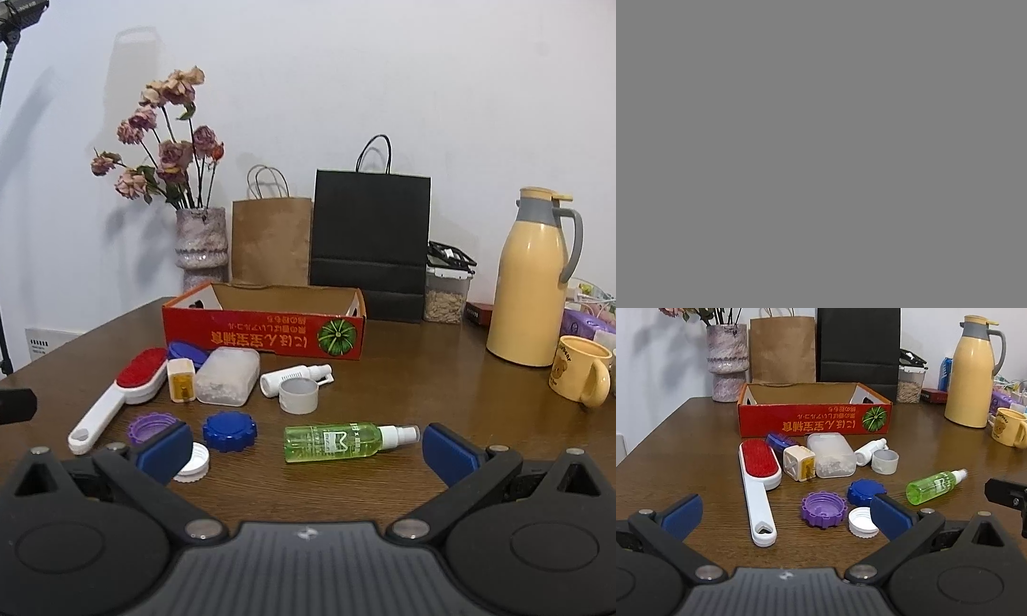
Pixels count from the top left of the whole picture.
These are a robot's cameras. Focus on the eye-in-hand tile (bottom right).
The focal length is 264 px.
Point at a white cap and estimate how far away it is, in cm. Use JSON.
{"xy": [863, 521], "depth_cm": 28.3}
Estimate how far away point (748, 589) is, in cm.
5.3
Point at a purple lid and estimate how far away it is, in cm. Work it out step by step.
Location: (823, 510)
Edge pixels: (800, 506), (846, 513)
Apparent size = sqrt((846 - 800)^2 + (513 - 506)^2) = 47 px
Actual size ≈ 5.5 cm
Depth = focal length * actual size / apparent size = 264 * 5.5 / 47 = 30.9 cm
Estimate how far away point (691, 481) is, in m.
0.389
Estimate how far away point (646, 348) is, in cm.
84.7
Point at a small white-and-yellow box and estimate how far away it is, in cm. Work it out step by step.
Location: (799, 463)
Edge pixels: (799, 445), (799, 481)
Apparent size = 481 - 445 = 36 px
Actual size ≈ 5.6 cm
Depth = focal length * actual size / apparent size = 264 * 5.6 / 36 = 41.1 cm
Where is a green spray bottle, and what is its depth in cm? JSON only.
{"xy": [935, 486], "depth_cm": 32.3}
